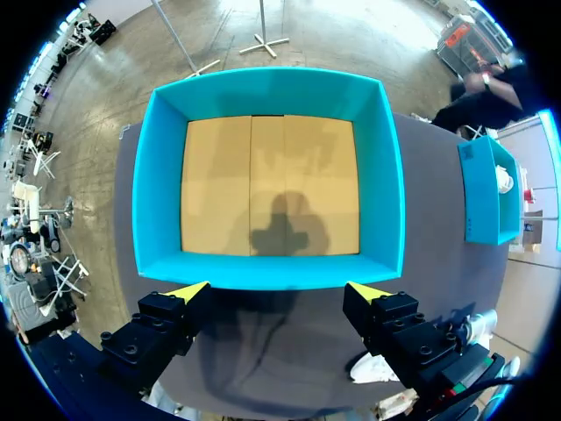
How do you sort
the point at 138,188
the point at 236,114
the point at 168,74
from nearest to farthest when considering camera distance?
the point at 138,188 < the point at 236,114 < the point at 168,74

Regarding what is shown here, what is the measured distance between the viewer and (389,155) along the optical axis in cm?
22.1

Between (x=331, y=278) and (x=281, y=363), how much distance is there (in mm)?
312

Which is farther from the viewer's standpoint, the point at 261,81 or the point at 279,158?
the point at 279,158

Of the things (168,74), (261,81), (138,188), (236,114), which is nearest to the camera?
(138,188)

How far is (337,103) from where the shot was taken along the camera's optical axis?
0.284 m

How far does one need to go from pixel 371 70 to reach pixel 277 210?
1.749 meters

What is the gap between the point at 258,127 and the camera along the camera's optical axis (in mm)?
338

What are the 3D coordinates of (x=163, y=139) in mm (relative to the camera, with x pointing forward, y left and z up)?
(260, 203, 131)

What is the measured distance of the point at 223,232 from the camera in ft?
1.108

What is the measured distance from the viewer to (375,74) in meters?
1.147

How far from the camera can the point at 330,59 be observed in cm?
114.3

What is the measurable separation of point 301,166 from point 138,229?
296 mm

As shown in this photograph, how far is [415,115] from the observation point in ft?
3.697

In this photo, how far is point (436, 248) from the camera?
346 millimetres

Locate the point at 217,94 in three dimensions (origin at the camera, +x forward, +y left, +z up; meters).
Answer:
(0.257, 0.105, 0.206)

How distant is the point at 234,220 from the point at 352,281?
0.229 metres

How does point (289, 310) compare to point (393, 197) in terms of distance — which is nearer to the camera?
point (393, 197)

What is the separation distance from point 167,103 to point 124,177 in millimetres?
239

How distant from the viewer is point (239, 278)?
0.728 feet

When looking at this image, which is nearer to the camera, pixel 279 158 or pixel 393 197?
pixel 393 197

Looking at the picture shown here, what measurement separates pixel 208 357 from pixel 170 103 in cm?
57.3

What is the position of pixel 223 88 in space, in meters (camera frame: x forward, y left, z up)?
(0.242, 0.090, 0.206)
